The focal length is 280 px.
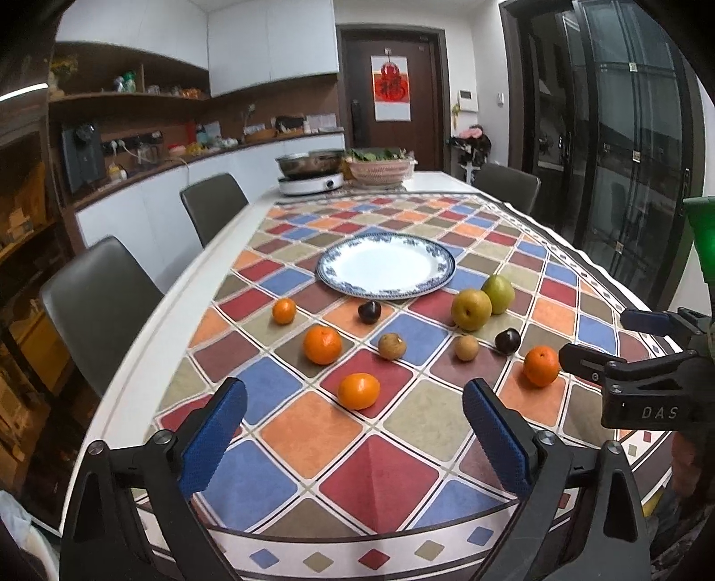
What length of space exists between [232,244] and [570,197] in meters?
1.858

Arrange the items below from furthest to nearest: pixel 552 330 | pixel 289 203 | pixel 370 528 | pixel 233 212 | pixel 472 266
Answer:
pixel 233 212 > pixel 289 203 > pixel 472 266 > pixel 552 330 > pixel 370 528

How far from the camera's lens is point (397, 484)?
0.173 metres

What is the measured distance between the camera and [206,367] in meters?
0.282

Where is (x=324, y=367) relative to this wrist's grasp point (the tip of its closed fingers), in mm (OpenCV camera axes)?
(-31, 30, 147)

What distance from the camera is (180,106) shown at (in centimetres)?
138.7

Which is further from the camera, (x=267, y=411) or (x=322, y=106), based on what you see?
(x=322, y=106)

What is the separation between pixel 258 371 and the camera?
27.6 cm

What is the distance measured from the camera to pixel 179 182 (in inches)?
43.74

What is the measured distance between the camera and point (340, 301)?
14.69 inches

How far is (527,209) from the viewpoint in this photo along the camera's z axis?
72.5 cm

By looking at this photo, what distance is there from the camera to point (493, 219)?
635 mm

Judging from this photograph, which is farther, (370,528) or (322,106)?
(322,106)

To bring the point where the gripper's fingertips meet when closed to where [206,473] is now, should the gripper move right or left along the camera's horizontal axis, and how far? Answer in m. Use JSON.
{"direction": "left", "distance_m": 0.047}

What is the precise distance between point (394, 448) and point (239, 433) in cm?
13.7

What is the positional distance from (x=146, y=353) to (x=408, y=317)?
365mm

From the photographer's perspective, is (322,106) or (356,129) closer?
(322,106)

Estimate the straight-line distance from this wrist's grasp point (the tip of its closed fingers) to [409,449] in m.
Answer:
0.114

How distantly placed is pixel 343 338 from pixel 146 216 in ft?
3.694

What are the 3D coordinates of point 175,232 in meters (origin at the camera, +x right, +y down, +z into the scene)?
(-0.872, -0.350, 1.102)

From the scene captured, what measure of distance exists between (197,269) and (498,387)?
1.841ft

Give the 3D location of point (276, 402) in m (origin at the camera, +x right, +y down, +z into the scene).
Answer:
(-0.074, 0.094, 0.243)

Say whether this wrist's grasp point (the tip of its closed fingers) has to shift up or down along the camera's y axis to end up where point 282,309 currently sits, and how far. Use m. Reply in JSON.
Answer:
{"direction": "up", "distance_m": 0.029}

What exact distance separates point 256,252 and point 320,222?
189mm

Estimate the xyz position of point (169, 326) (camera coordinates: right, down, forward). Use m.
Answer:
(-0.283, 0.034, 0.351)

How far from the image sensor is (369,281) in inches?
15.92

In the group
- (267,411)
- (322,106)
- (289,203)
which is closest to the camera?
(267,411)
